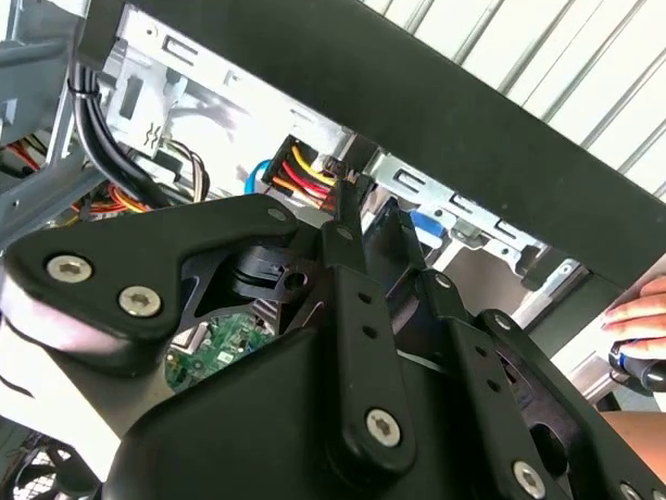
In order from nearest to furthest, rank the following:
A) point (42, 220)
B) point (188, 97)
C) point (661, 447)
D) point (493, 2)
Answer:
point (42, 220) < point (493, 2) < point (188, 97) < point (661, 447)

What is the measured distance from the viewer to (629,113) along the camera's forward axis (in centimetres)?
31.2

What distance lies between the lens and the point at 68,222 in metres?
0.340

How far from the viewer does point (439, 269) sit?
7.73 inches

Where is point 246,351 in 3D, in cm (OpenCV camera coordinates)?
(-8.1, 9.5, 40.3)

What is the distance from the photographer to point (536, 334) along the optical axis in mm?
189

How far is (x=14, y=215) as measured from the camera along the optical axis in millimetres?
213

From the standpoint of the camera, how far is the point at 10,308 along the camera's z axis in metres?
0.065

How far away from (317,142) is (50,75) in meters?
0.217

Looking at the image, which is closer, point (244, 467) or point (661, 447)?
point (244, 467)

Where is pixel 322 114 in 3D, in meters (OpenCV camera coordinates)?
(-0.004, -0.047, 0.148)

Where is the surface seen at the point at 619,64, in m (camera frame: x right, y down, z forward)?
(0.202, -0.130, 0.296)

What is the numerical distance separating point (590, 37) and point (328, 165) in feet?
0.786

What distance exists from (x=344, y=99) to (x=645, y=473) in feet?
0.412

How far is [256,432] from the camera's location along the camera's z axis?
0.063 meters

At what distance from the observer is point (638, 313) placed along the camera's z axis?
1.194ft

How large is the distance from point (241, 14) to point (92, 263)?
98 mm

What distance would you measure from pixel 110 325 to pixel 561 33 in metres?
0.331

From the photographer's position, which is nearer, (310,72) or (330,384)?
(330,384)

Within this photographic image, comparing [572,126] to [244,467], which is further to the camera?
[572,126]

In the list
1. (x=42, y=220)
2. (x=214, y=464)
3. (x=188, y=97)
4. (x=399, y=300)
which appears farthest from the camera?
(x=188, y=97)

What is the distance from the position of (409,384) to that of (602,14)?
312 millimetres

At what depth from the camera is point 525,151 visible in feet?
0.490
